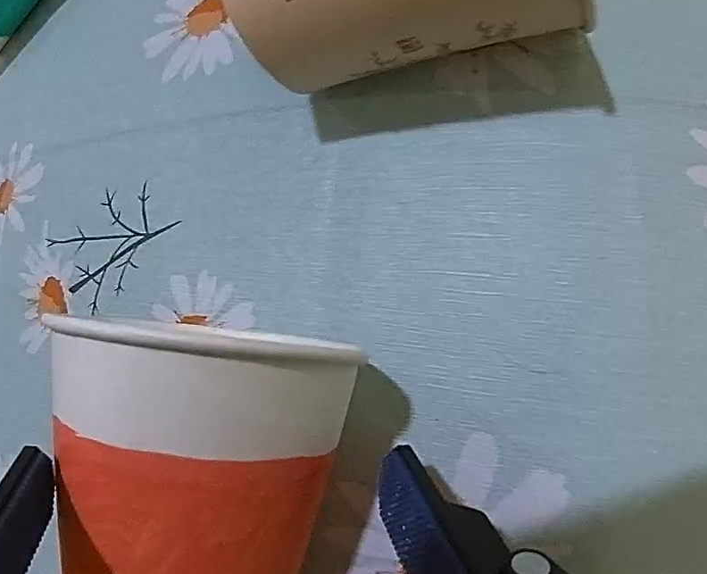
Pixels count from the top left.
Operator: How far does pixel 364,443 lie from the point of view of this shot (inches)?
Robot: 5.6 in
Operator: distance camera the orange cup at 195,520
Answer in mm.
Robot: 90 mm
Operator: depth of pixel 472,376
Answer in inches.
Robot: 5.4 in
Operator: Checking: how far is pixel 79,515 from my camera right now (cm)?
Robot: 9.2 cm
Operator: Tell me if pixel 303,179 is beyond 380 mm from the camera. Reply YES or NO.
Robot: NO
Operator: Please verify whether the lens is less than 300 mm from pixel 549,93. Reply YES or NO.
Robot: YES
